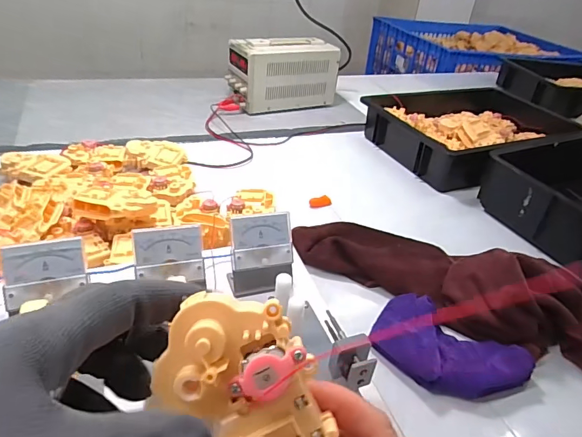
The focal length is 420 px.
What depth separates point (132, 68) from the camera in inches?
88.39

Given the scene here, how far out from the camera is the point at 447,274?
0.558 metres

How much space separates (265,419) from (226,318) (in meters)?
0.046

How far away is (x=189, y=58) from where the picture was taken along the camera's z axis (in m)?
2.310

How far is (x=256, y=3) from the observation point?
7.376ft

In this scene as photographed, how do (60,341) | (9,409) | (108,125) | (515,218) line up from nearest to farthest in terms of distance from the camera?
(9,409), (60,341), (515,218), (108,125)

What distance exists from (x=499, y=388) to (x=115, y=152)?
68.2 cm

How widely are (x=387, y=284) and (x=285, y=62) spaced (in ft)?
2.155

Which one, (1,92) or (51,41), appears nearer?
(1,92)

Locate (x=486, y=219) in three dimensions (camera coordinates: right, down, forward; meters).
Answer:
(0.355, 0.001, 0.753)

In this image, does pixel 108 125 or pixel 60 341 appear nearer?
pixel 60 341

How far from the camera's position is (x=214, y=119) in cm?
97.6

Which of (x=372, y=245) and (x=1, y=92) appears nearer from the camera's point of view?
(x=372, y=245)

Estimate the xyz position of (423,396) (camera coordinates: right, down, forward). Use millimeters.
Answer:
(143, 191, 449)

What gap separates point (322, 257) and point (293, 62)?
60.9 cm

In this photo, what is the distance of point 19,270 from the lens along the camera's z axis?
0.367 metres

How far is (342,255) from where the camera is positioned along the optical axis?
58.4cm

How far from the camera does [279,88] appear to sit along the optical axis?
3.409 feet

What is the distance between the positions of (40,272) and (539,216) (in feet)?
2.242

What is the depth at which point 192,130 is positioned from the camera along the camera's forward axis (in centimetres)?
94.7

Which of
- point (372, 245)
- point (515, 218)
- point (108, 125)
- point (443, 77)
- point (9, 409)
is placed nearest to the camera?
point (9, 409)

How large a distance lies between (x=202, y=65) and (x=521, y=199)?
2033mm

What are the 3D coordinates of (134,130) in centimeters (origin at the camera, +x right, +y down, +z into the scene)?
(-33.6, -19.0, 93.1)
